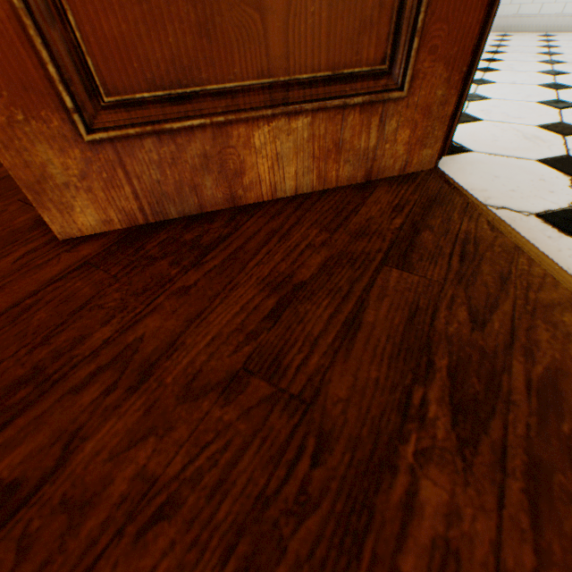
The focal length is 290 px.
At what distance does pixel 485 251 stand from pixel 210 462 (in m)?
0.76

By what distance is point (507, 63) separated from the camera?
2.25m

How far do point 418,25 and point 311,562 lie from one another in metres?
1.09

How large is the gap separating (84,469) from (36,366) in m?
0.25

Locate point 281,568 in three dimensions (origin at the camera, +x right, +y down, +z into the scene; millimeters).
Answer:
(-6, 333, 337)

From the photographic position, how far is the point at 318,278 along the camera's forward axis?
0.67 metres

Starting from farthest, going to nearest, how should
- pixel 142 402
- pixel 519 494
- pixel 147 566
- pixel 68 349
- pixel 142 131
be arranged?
pixel 142 131 > pixel 68 349 > pixel 142 402 > pixel 519 494 > pixel 147 566

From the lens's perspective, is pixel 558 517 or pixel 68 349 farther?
pixel 68 349

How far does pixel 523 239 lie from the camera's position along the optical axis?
73 cm

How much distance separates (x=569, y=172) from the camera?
38.5 inches

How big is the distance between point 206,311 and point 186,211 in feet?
1.35

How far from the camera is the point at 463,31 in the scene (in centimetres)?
77

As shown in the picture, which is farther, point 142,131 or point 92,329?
point 142,131

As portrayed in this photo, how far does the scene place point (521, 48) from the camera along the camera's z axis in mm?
2699

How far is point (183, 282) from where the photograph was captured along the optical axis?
68 centimetres

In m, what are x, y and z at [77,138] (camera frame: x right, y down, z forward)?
(-0.50, -0.35, 0.68)

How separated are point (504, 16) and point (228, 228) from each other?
4928 mm

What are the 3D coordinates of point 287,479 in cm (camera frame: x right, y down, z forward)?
(0, 27, 40)

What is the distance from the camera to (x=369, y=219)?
0.83 m

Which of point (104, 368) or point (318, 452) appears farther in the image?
point (104, 368)

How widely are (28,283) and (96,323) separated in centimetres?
27

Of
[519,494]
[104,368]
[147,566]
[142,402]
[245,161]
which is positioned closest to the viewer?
[147,566]

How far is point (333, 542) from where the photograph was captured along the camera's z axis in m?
0.35
